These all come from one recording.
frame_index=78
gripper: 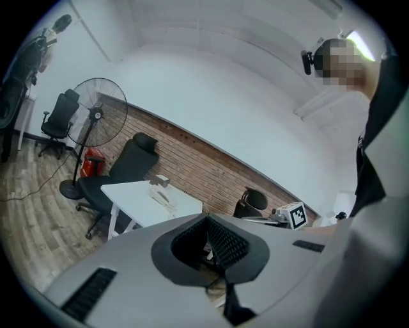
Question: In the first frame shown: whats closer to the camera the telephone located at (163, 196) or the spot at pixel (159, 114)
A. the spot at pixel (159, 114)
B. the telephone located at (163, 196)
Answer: B

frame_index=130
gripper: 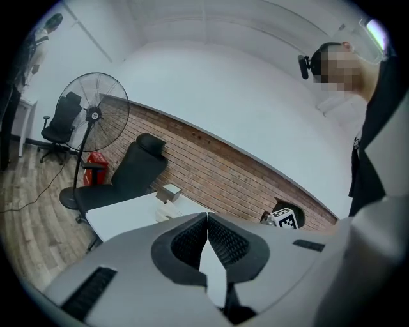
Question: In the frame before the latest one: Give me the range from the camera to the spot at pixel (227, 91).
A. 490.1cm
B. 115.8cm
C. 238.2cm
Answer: B

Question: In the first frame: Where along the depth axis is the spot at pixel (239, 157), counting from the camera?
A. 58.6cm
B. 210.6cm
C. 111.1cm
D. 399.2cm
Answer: C

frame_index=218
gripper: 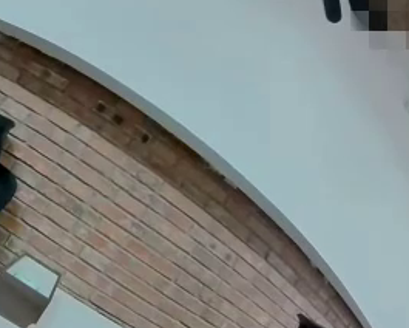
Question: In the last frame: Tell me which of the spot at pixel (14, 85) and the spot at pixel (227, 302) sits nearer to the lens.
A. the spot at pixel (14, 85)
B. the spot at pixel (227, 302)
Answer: A

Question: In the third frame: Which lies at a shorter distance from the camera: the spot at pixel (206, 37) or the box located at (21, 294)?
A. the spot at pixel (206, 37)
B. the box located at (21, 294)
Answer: B

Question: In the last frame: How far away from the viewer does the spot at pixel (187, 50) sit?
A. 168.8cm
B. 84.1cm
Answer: B

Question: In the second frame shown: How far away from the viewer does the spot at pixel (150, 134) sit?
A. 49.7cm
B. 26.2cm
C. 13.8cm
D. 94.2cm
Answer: D

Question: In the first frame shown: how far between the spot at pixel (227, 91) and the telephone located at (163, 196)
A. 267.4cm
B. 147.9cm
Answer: B

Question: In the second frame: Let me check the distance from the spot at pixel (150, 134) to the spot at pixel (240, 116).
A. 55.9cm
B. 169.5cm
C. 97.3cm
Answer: C

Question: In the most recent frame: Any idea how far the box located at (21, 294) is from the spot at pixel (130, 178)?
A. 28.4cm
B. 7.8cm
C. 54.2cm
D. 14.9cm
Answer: C

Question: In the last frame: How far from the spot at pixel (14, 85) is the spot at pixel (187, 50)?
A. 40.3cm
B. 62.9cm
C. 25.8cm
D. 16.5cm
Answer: B

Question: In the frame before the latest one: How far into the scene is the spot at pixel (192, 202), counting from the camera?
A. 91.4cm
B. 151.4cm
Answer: A

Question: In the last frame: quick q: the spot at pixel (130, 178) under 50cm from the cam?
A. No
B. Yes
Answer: A

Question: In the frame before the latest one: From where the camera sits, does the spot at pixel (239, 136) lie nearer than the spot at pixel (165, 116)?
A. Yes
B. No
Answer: A

